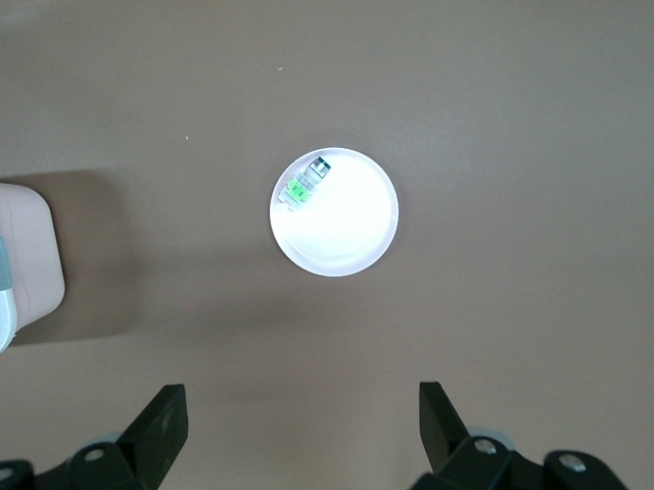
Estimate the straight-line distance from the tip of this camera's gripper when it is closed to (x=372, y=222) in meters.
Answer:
0.434

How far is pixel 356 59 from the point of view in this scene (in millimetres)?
556

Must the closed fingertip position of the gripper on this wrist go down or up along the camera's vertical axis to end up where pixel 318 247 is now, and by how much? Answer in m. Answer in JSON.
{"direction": "up", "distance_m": 0.058}

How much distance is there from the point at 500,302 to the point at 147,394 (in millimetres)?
571

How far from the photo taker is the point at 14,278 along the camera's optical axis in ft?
1.577

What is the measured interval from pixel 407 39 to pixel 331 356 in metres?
0.478

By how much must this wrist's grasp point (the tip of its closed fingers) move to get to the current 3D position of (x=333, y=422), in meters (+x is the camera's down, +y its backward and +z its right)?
(0.220, -0.464, 0.018)

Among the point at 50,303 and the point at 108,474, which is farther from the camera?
the point at 50,303

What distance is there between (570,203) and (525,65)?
0.209 m

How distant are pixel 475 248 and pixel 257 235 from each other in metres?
0.326

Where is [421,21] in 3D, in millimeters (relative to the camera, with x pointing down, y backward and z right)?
(-314, -547, 129)

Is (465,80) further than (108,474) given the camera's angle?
Yes

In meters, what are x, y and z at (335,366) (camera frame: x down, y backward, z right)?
(0.188, -0.616, 0.010)

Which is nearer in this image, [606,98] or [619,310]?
[606,98]

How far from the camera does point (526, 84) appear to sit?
556 mm

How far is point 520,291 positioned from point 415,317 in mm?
163

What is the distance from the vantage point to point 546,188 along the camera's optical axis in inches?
22.62

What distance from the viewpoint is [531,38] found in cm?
54.8

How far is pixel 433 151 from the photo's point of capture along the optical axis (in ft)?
1.872

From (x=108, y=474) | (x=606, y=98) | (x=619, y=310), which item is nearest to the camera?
(x=108, y=474)

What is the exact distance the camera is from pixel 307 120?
1.864ft

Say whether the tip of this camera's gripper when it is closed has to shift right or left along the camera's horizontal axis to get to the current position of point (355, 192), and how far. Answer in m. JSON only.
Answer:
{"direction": "right", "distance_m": 0.048}

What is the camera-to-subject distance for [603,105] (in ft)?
1.830

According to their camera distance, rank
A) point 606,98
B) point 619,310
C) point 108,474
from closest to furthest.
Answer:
point 108,474, point 606,98, point 619,310

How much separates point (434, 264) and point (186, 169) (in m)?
0.394

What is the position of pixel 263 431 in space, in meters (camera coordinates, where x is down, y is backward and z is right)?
(0.297, -0.632, -0.106)

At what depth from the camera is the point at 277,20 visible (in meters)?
0.551
